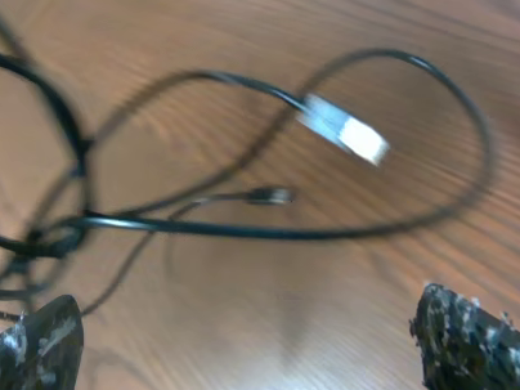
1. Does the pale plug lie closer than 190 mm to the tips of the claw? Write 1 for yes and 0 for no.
0
